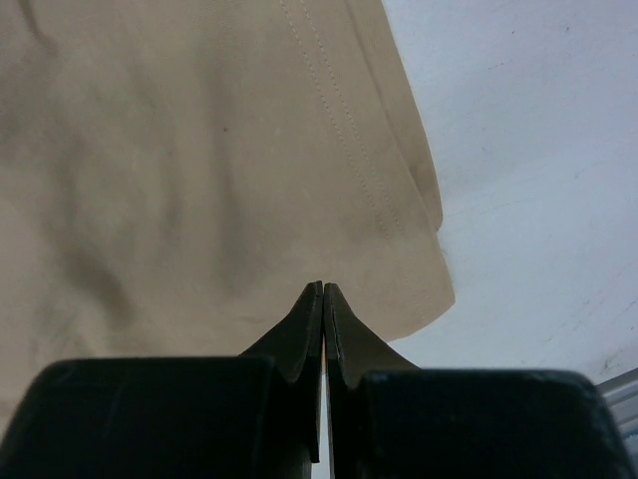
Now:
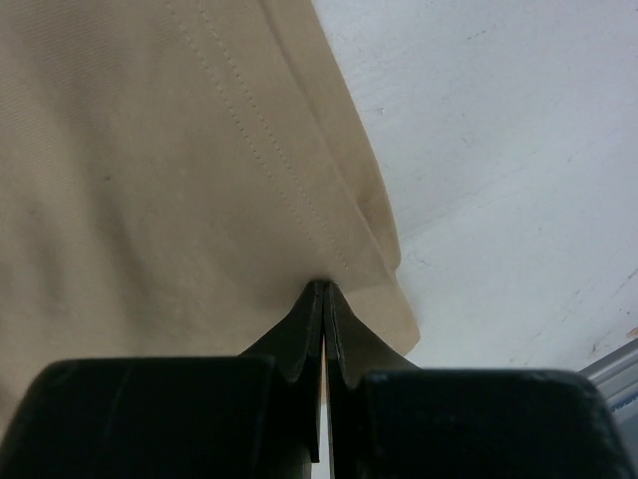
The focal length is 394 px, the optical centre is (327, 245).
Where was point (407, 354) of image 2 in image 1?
[425, 337]
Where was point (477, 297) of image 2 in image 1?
[491, 292]
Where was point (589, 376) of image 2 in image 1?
[601, 394]
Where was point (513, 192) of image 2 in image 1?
[526, 198]
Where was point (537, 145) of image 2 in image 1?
[547, 159]
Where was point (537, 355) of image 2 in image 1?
[548, 362]
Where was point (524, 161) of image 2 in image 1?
[535, 172]
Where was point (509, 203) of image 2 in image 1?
[522, 208]
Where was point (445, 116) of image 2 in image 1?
[468, 128]
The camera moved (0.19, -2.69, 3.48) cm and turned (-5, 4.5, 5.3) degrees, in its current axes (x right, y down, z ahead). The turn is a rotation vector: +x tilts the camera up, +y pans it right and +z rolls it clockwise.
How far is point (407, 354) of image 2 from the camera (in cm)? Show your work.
Match in image 1: (425, 337)
Lens distortion: small
With the camera's turn undone = (425, 337) rotated by (5, -4.5, -5.3) degrees = (398, 293)
Disparity in y = 293 − 354 = -61 px
Pixels from centre = 293 − 245 = 48 px
Depth = (focal length × move down − pixels from centre × move ahead) ÷ disparity = (394 × (-2.69) − 48 × 3.48) ÷ (-61) = (-1059.86 − 167.04) ÷ (-61) = -1226.9 ÷ (-61) = 20.1 cm
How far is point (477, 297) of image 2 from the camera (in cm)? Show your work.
Match in image 1: (491, 292)
Lens distortion: small
With the camera's turn undone = (491, 292) rotated by (5, -4.5, -5.3) degrees = (457, 243)
Disparity in y = 243 − 297 = -54 px
Pixels from centre = 243 − 245 = -2 px
Depth = (focal length × move down − pixels from centre × move ahead) ÷ disparity = (394 × (-2.69) − (-2) × 3.48) ÷ (-54) = (-1059.86 − (-6.96)) ÷ (-54) = -1052.9 ÷ (-54) = 19.5 cm
